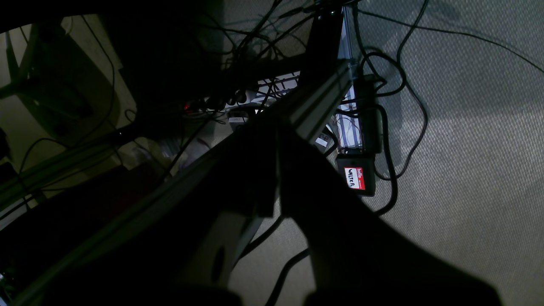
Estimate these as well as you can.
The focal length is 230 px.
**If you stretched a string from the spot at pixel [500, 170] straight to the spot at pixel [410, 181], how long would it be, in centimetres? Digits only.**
18.3

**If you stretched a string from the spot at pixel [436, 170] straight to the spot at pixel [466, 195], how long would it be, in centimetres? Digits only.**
9.8

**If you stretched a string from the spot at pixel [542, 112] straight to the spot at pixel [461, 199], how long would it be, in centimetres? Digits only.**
24.5

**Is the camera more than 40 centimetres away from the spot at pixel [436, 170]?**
yes

